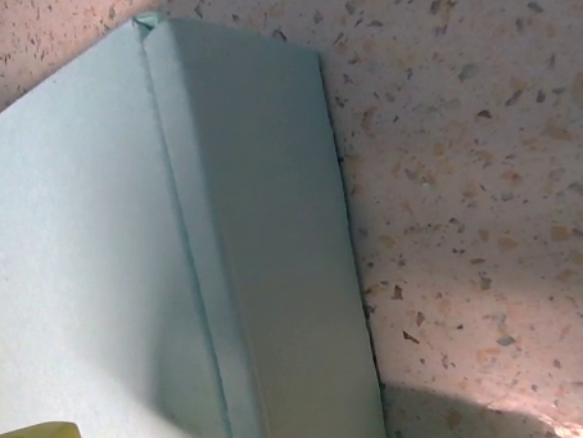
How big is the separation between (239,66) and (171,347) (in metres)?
0.051

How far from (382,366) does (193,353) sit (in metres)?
0.047

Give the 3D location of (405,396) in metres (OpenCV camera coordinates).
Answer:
(0.026, 0.040, 0.109)

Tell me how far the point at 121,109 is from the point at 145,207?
17 mm

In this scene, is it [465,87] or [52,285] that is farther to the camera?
[52,285]

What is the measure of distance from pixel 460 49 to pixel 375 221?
0.037m

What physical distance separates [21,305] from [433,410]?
4.26 inches

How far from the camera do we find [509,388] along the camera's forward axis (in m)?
0.093

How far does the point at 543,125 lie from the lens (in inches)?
3.26

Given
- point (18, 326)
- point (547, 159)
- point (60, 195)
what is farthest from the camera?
point (18, 326)

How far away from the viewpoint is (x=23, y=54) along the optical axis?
20.2cm

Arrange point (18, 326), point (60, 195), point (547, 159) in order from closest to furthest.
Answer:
point (547, 159)
point (60, 195)
point (18, 326)

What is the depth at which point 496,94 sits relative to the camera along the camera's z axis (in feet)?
0.287

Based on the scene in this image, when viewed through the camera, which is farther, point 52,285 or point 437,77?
point 52,285

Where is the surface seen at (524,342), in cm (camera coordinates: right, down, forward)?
(4.4, 2.3, 9.0)

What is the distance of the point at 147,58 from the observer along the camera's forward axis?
8.3 cm

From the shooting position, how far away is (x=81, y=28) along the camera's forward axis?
17.2 centimetres

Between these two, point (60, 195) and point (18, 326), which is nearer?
point (60, 195)

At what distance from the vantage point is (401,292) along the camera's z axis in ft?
0.348

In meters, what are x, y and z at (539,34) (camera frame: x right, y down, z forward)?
(0.041, -0.030, 0.082)

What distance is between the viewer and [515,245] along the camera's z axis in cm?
8.9

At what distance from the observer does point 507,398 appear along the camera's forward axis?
0.093 meters

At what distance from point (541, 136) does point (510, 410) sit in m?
0.052
